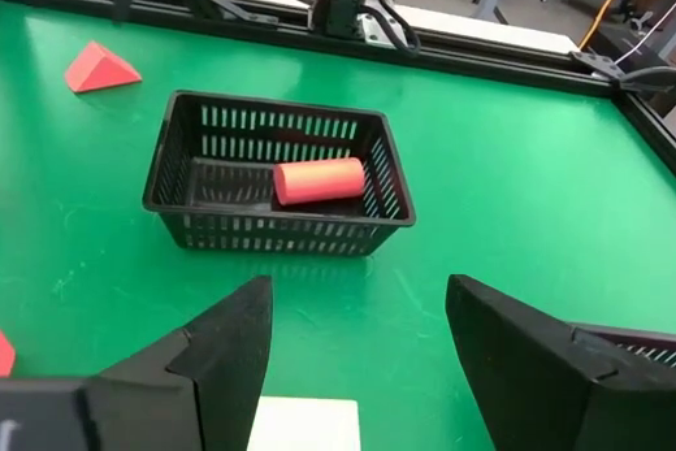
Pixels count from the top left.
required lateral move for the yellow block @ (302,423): left
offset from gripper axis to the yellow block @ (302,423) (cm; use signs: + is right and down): [-2, 9]
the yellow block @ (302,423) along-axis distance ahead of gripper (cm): 4
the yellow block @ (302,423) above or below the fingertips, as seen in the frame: below
